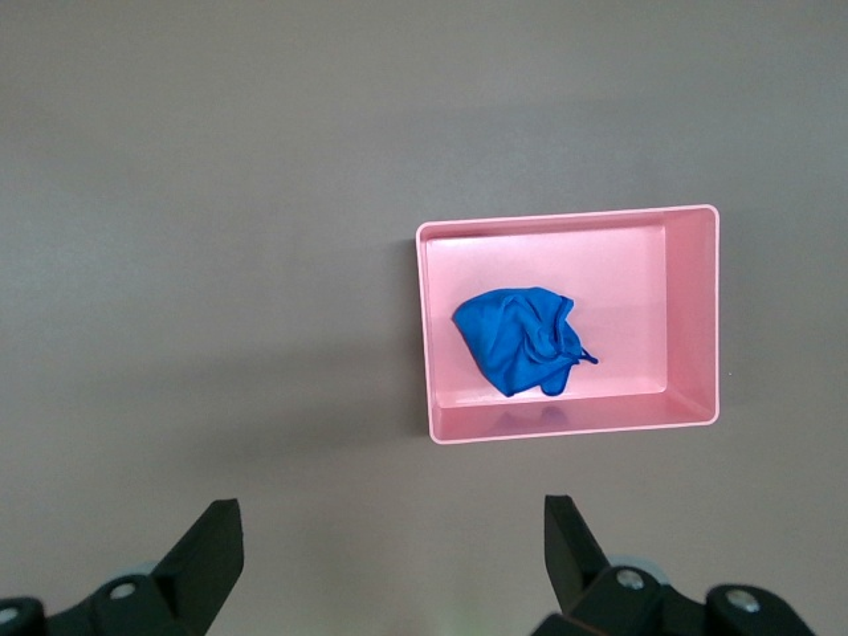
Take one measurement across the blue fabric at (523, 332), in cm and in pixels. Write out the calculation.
True size ≈ 14.4 cm
Edge pixels: (502, 289), (554, 393)
Size in pixels = √((554 - 502)² + (393 - 289)²) = 116 px
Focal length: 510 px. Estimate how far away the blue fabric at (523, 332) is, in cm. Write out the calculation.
Depth = focal length · true size / size in pixels = 510 · 14.4 / 116 = 63.3 cm
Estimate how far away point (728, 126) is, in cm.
61.8
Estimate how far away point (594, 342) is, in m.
0.65
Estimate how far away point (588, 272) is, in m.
0.64
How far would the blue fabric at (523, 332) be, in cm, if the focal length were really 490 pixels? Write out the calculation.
Depth = focal length · true size / size in pixels = 490 · 14.4 / 116 = 60.8 cm
